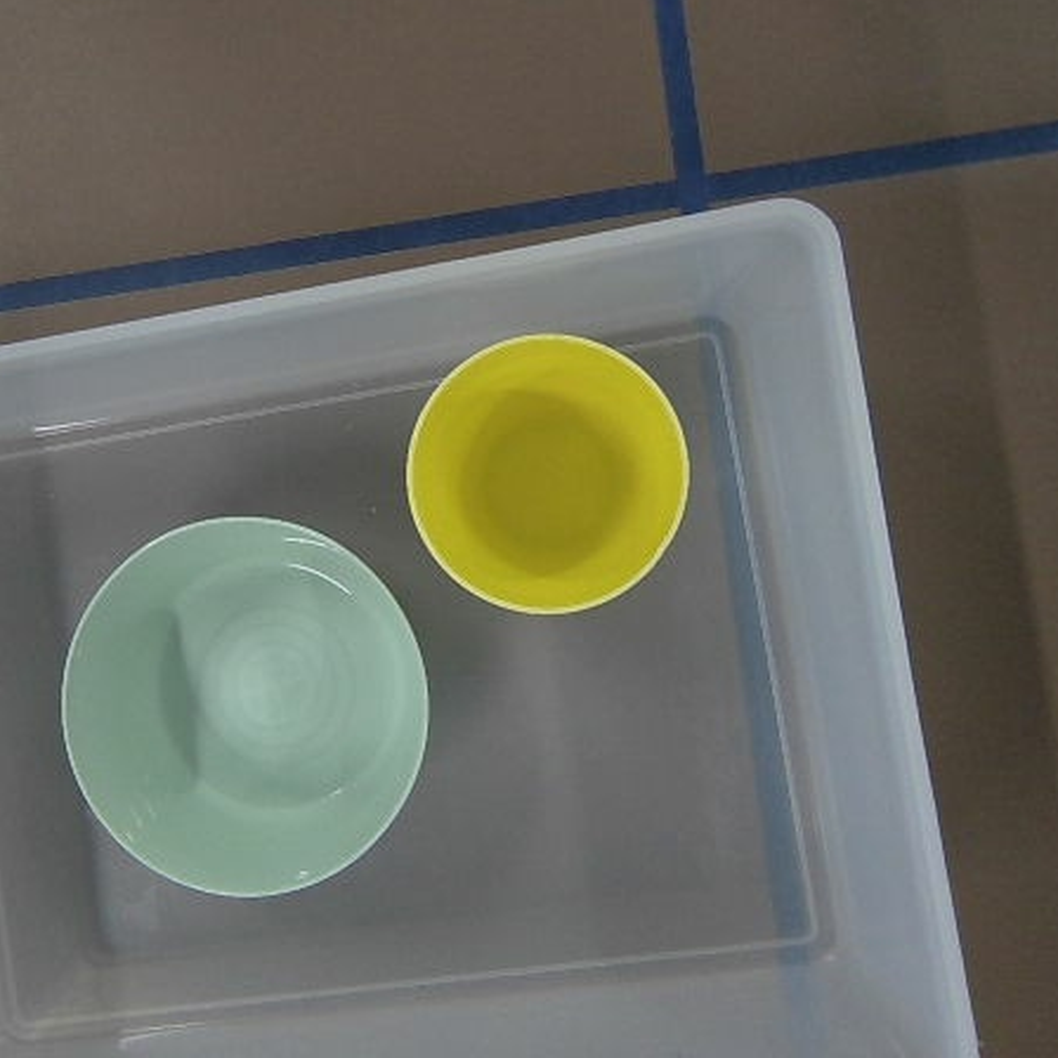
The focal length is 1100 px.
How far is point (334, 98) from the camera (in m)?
0.406
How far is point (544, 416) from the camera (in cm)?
38.2
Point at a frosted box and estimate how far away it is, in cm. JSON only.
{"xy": [898, 704], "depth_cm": 27.6}
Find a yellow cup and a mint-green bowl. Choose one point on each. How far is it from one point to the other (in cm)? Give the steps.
Yellow cup: pixel (549, 471), depth ≈ 38.6 cm
Mint-green bowl: pixel (249, 704), depth ≈ 40.1 cm
Gap across the image ≈ 13.8 cm
Depth gap = 40.1 - 38.6 = 1.5 cm
Distance = √(gap across the image² + depth gap²) = √(13.8² + 1.5²) = 13.9 cm
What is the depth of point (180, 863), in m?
0.366
